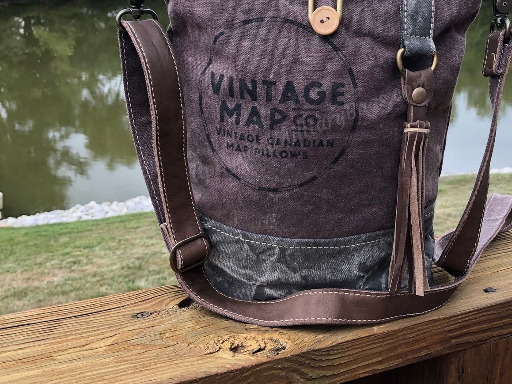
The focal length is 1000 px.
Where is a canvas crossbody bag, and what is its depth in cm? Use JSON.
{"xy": [309, 123], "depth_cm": 81.2}
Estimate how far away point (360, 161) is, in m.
0.834
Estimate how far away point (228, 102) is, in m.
0.826
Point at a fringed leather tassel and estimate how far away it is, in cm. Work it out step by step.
Pixel: (410, 213)
Edge pixels: (411, 290), (415, 122)
Size in pixels = sqrt((415 - 411)**2 + (290 - 122)**2) = 168 px
Actual size ~ 14.1 cm
Depth = focal length * actual size / size in pixels = 1000 * 14.1 / 168 = 83.9 cm
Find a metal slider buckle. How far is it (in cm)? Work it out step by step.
Pixel: (175, 254)
Edge pixels: (172, 270), (201, 233)
Size in pixels = sqrt((201 - 172)**2 + (270 - 233)**2) = 47 px
Actual size ~ 4.0 cm
Depth = focal length * actual size / size in pixels = 1000 * 4.0 / 47 = 85.1 cm
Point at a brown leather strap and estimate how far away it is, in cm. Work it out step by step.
Pixel: (186, 224)
Edge pixels: (131, 128), (460, 282)
Size in pixels = sqrt((460 - 131)**2 + (282 - 128)**2) = 363 px
Actual size ~ 30.7 cm
Depth = focal length * actual size / size in pixels = 1000 * 30.7 / 363 = 84.6 cm
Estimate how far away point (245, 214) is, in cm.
84.5
